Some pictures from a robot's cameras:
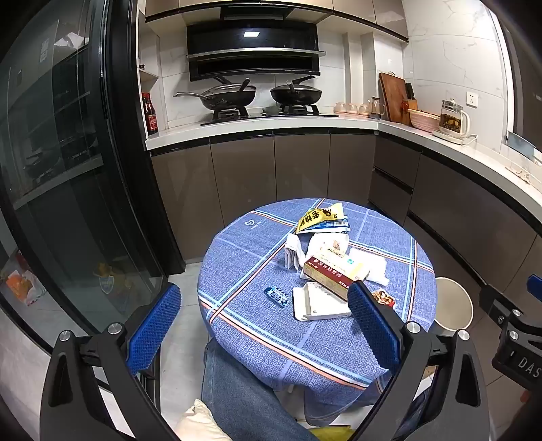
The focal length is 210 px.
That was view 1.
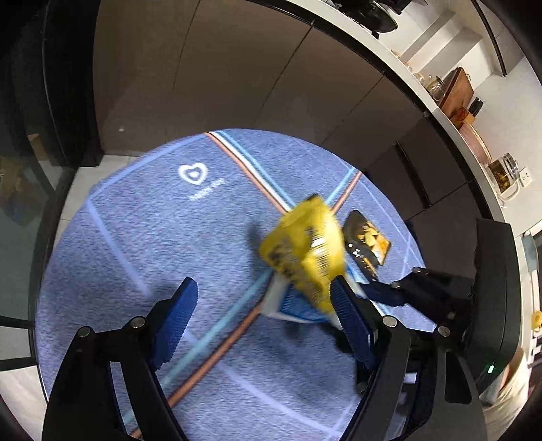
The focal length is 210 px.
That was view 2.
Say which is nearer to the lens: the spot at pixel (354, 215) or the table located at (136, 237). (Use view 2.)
The table located at (136, 237)
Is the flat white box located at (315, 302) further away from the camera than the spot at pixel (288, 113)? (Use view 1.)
No
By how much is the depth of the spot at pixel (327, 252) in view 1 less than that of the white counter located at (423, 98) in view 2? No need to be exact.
13 centimetres
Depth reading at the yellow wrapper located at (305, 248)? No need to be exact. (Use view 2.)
~15 centimetres
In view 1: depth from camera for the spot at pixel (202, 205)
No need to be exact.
~107 centimetres
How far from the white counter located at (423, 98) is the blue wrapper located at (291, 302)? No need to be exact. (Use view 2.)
~90 centimetres
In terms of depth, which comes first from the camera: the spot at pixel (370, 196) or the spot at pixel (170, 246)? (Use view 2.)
The spot at pixel (170, 246)
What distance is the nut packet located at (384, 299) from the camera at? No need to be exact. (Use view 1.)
~30 centimetres
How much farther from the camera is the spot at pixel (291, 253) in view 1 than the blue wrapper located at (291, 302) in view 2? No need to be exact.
25 centimetres
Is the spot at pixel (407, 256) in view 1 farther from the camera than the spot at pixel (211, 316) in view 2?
Yes
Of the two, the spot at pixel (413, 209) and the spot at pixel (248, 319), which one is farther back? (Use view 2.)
The spot at pixel (413, 209)
